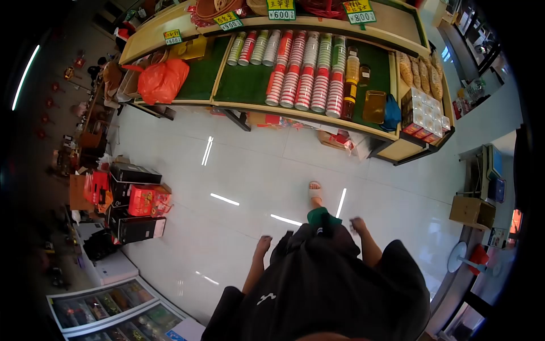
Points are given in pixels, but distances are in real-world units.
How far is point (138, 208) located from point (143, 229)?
0.250 m

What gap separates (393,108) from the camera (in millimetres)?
720

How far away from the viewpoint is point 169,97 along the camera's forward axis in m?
1.213

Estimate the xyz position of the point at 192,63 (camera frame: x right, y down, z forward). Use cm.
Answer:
(-58.3, -88.6, 118.6)

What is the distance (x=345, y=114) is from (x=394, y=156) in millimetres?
773

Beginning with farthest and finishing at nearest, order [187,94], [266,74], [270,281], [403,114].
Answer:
1. [187,94]
2. [266,74]
3. [403,114]
4. [270,281]

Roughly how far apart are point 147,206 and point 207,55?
165.5 centimetres

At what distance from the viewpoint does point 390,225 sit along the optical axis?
131.5 cm

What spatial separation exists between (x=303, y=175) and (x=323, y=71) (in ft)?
3.663

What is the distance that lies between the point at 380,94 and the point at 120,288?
364.5 cm

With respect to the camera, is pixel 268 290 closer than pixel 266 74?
Yes

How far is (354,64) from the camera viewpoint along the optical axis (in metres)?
0.784

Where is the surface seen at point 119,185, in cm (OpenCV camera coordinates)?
(-153.1, 17.5, 140.6)

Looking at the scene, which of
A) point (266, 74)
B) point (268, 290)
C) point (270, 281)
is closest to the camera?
point (268, 290)

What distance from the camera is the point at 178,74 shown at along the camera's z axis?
3.811 ft

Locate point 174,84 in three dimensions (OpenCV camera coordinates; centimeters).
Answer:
(-69.7, -67.9, 115.3)

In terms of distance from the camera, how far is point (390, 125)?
0.737 metres

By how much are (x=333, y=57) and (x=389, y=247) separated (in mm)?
994

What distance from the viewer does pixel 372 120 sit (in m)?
0.775

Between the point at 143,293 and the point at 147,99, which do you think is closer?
the point at 147,99

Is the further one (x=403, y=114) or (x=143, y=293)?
(x=143, y=293)

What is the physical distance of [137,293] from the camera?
5.079 feet

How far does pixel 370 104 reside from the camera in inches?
31.31
